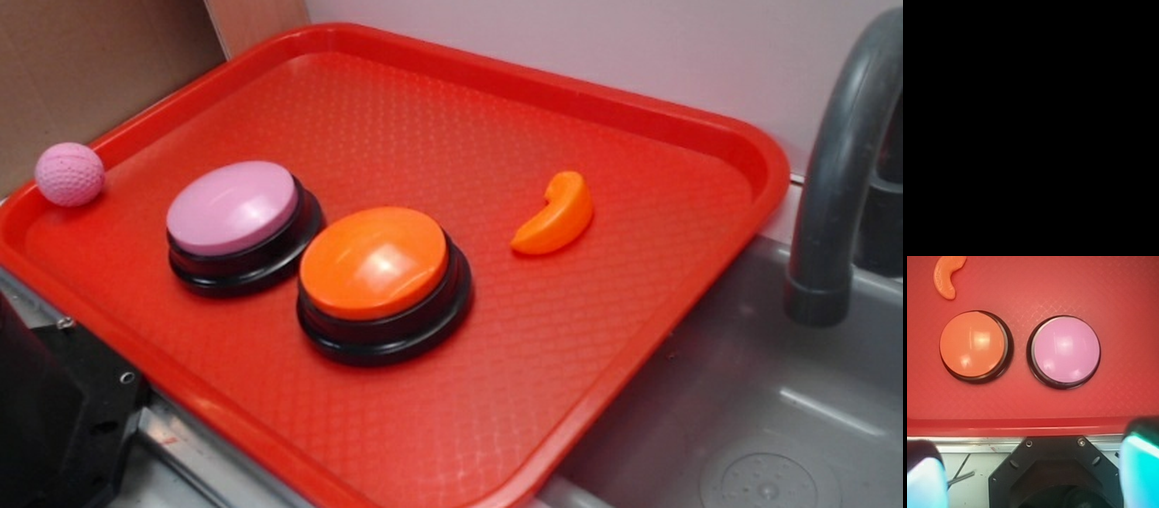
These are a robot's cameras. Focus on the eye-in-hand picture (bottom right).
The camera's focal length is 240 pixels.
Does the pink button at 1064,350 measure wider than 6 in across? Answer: Nope.
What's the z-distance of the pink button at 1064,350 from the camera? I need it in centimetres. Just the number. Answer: 27.1
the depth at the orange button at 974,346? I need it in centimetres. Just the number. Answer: 26.6
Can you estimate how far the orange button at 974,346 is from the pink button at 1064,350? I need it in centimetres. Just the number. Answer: 9.9
